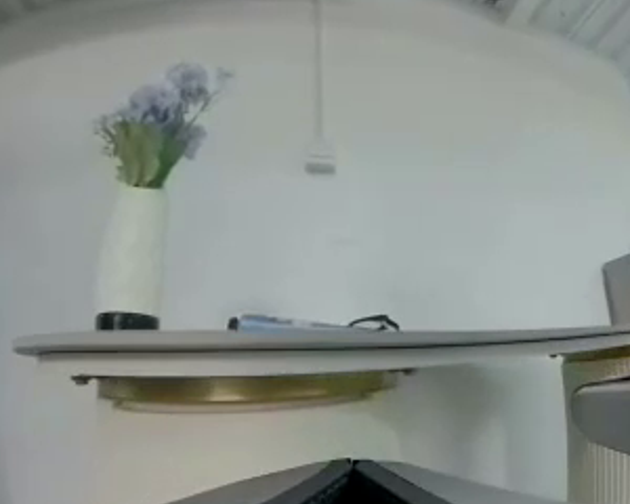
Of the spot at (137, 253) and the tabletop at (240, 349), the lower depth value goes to the tabletop at (240, 349).
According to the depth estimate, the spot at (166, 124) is 0.340 m from the camera.
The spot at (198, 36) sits 1.148 m from the camera.
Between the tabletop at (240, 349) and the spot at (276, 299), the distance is 0.620 m.
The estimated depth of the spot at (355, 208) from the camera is 0.899 m.
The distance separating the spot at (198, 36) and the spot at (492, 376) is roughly 1.585 m.
